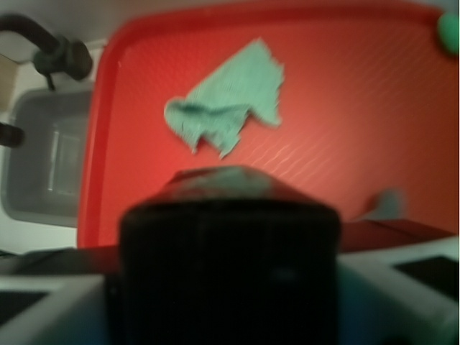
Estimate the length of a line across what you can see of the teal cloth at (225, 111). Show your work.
Actual size ≈ 13.0 cm
Edge pixels: (184, 141), (282, 71)
Size in the image = √((282 − 184)² + (141 − 71)²) = 120 px
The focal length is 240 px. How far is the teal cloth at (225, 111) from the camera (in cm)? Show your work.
Distance = focal length × actual size ÷ size in the image = 240 × 13.0 ÷ 120 = 26.0 cm
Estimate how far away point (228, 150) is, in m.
0.252
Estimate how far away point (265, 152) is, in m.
0.246
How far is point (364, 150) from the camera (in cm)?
22.5
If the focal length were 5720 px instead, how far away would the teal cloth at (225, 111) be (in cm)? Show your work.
Distance = focal length × actual size ÷ size in the image = 5720 × 13.0 ÷ 120 = 619.7 cm
